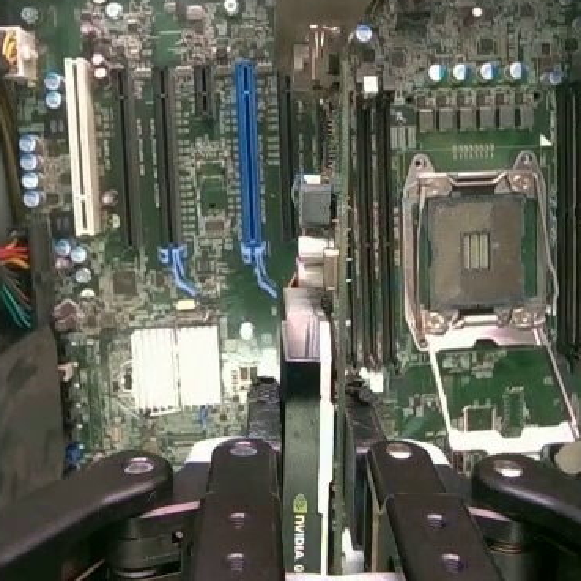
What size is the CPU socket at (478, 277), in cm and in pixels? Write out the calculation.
Physical size ≈ 8.6 cm
Endpoints: (475, 172), (480, 339)
Apparent size = sqrt((480 - 475)^2 + (339 - 172)^2) = 167 px
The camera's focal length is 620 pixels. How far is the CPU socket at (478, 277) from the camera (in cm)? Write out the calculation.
Distance from the camera = focal length * physical size / apparent size = 620 * 8.6 / 167 = 31.9 cm
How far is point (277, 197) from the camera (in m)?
0.32
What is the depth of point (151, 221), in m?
0.32
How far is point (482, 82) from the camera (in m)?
0.32
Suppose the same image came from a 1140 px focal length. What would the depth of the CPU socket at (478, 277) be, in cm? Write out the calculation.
Distance from the camera = focal length * physical size / apparent size = 1140 * 8.6 / 167 = 58.7 cm
